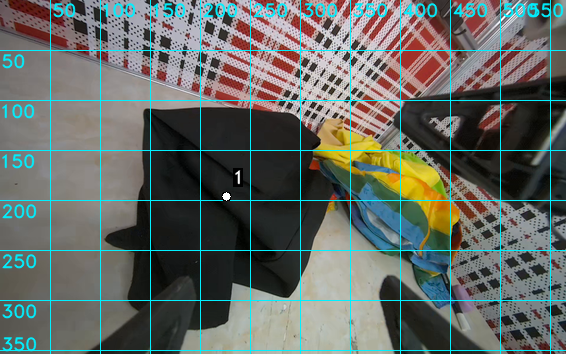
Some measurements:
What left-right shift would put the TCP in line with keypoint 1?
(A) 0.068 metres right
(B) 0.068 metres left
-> B
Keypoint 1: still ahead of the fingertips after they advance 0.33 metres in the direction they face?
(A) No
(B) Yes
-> A
